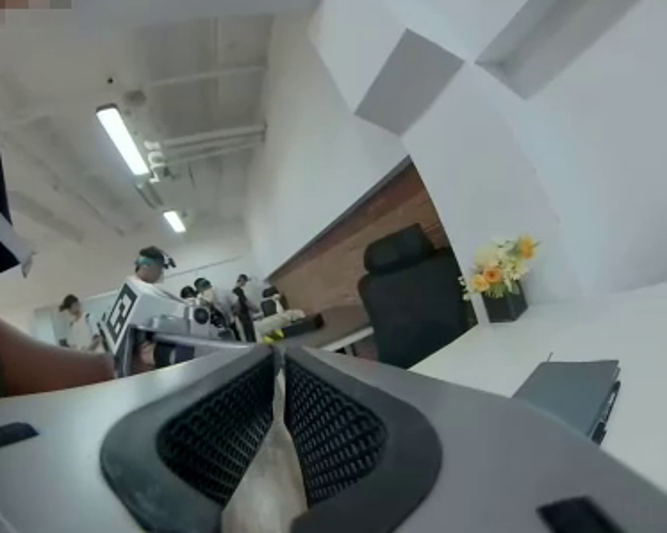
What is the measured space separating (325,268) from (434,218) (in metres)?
1.522

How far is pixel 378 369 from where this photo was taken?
0.095 m

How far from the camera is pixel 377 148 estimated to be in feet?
4.128

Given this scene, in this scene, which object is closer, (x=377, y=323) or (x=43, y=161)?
(x=377, y=323)

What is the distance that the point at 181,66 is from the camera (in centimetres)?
170.1

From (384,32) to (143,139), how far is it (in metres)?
2.678

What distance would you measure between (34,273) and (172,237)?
272.2cm

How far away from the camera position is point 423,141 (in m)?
0.931

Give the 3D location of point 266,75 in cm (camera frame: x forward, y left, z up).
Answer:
(208.5, 58.8, 181.5)

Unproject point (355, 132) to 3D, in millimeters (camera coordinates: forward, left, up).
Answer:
(1352, -141, 720)

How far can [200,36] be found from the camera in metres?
1.501

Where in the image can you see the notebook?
[569,393]

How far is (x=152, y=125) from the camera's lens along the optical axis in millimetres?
2112

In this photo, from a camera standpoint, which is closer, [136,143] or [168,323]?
[168,323]

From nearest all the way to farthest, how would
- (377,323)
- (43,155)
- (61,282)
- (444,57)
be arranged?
(444,57), (377,323), (43,155), (61,282)

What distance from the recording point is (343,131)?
144.7 cm

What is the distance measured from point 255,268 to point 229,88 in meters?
3.481

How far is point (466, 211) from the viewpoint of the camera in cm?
89.1
